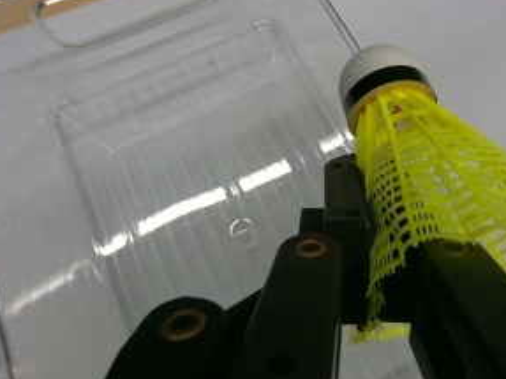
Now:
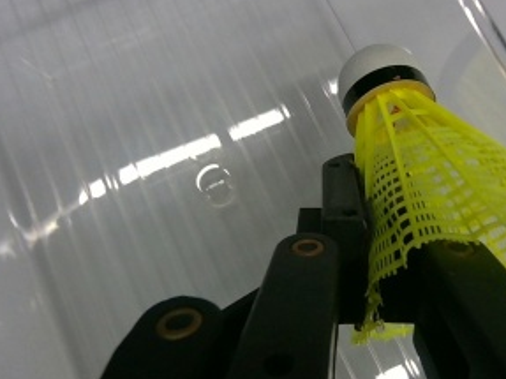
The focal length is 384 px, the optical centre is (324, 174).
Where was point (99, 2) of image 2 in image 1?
[160, 103]
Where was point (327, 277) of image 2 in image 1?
on the gripper
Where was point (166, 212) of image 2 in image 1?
[207, 252]
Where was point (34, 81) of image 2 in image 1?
[113, 160]
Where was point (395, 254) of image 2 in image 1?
on the gripper
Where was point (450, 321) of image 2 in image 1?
on the gripper
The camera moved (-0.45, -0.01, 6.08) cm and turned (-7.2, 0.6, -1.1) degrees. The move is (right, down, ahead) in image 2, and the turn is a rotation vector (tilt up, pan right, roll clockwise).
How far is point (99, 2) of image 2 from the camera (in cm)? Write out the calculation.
In image 1: (160, 103)
Lens distortion: small
Without the rotation = (160, 103) rotated by (7.2, -0.6, 1.1) degrees = (152, 48)
Parallax in x = 152 − 99 = 53 px
Pixels from centre = 152 − 324 = -172 px
Depth = (focal length × move right − pixels from centre × move ahead) / parallax = (384 × (-0.45) − (-172) × 6.08) / 53 = (-172.8 − (-1045.76)) / 53 = 872.96 / 53 = 16.5 cm
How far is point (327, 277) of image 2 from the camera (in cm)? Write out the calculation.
In image 1: it moves with the camera, so can't triangulate
Estimated depth ≈ 6.5 cm
